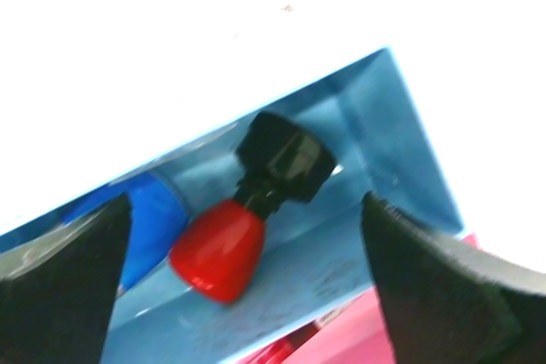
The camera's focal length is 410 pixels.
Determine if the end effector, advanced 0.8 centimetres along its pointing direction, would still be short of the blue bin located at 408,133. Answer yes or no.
Yes.
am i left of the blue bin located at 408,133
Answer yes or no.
Yes.
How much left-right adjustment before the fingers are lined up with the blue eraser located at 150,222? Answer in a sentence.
Lining my fingers up with the blue eraser located at 150,222 takes a sideways move of 4 centimetres to the left.
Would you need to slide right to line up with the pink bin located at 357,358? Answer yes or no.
Yes.
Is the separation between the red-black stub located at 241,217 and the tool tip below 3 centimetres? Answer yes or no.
Yes.
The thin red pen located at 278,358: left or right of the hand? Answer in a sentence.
To bring the tool in line with the thin red pen located at 278,358, nudge it right.
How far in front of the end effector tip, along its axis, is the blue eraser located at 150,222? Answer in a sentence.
Only counting the approach direction, the blue eraser located at 150,222 is forward of the fingertip plane by 1 centimetre.
